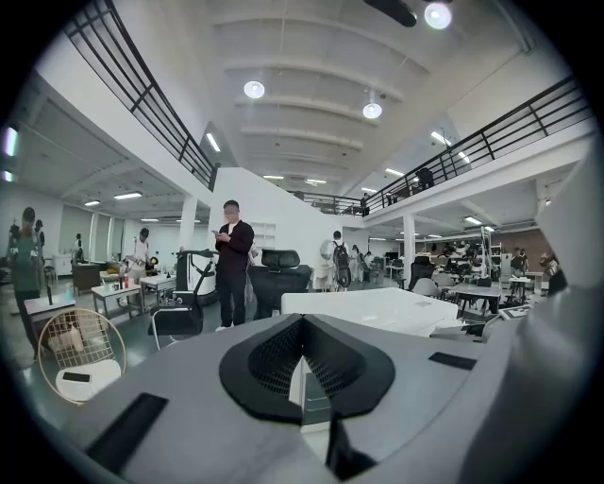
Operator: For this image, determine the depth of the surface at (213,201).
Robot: 3.81 metres
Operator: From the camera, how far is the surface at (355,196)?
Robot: 9.08 metres
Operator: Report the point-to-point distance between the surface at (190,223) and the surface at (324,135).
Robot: 6.19 metres
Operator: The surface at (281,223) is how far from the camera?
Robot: 4.09 metres
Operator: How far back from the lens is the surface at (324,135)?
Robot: 5.43 metres
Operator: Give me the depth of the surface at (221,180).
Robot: 3.90 metres
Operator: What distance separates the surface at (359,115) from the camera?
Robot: 4.29 metres
